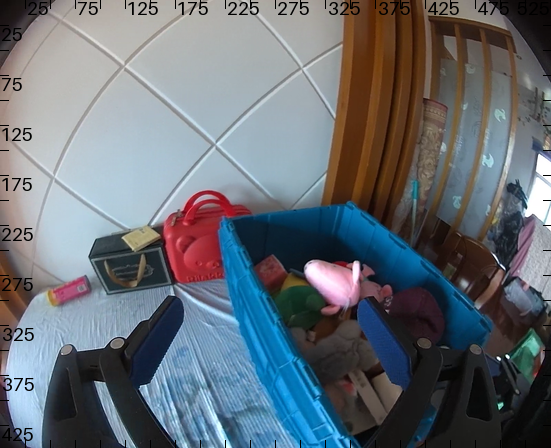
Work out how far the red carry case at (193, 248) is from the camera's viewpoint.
616 millimetres.
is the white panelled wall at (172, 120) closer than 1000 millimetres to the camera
Yes.
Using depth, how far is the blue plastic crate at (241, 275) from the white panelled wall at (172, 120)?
524 millimetres.
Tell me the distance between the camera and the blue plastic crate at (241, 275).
375 millimetres.
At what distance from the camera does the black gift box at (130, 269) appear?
593 millimetres.
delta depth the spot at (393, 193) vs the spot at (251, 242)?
373 millimetres.
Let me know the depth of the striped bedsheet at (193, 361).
477 millimetres.
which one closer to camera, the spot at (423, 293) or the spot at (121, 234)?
The spot at (423, 293).
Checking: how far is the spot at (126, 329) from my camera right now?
510 millimetres.
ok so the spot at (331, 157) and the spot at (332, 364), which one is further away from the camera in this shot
The spot at (331, 157).
